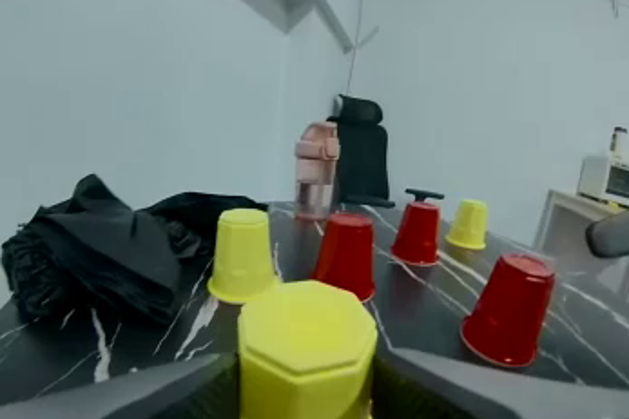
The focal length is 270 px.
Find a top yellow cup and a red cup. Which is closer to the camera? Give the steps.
Top yellow cup: at (468, 231), depth ≈ 42.7 cm
Red cup: at (345, 263), depth ≈ 26.0 cm
Comparison: 26.0 < 42.7
Answer: red cup
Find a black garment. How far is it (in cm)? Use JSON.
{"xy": [86, 251], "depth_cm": 18.8}
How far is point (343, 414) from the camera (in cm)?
9.0
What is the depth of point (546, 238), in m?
1.424
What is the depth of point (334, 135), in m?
0.496
